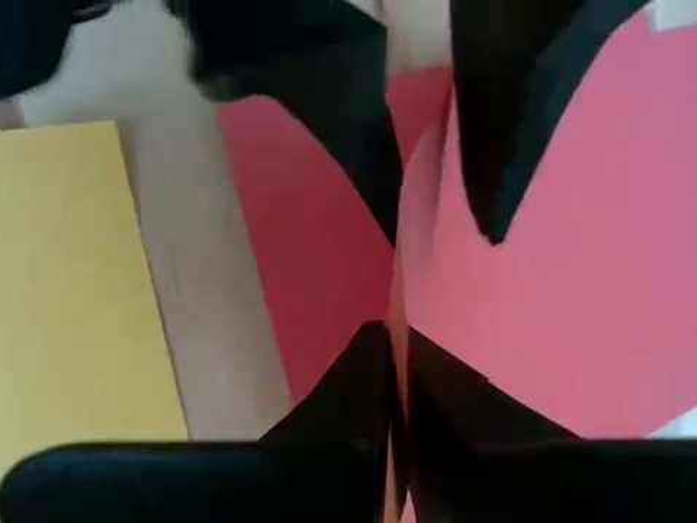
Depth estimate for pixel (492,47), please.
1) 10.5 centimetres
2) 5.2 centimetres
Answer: 1) 10.5 centimetres
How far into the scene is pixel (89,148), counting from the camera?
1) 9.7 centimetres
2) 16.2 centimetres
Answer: 2) 16.2 centimetres
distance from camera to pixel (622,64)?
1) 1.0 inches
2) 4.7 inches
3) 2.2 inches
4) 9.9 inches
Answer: 4) 9.9 inches
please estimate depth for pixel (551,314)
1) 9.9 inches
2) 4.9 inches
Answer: 1) 9.9 inches
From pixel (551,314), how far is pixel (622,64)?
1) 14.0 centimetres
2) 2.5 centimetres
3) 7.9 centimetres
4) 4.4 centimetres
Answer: 1) 14.0 centimetres
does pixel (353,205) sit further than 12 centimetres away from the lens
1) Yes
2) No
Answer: 1) Yes
